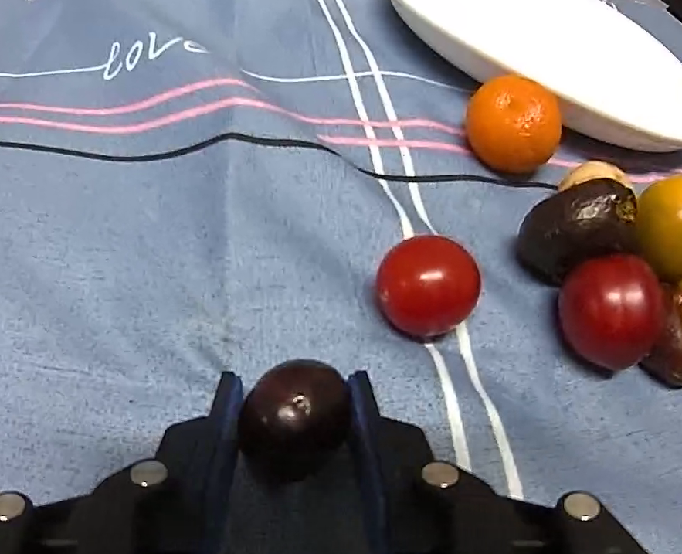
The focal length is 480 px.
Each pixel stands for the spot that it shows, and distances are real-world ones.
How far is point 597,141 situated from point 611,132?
0.027m

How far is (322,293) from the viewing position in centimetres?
15.3

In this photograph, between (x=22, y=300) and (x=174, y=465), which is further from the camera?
(x=22, y=300)

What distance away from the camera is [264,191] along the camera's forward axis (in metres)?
0.169

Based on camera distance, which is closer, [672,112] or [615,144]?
[615,144]

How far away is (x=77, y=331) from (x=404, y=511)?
4.36 inches

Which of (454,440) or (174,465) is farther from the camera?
(454,440)

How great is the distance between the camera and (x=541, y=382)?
14.8 cm

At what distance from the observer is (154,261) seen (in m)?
0.151

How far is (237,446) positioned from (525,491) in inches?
3.34

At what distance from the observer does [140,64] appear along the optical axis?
205 mm

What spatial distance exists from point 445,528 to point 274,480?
5.9cm

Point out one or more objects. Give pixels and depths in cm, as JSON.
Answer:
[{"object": "dark purple plum", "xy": [293, 426], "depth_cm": 10.3}, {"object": "red tomato", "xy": [427, 284], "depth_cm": 13.7}, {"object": "blue striped tablecloth", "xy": [22, 236], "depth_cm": 14.6}]

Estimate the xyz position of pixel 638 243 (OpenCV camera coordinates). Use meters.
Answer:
(0.110, -0.011, 0.149)

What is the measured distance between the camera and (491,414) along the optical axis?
0.138 metres

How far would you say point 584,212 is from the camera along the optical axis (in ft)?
0.478

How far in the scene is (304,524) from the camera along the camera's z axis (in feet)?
0.365

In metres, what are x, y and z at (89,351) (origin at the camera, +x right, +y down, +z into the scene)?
(-0.076, 0.023, 0.128)
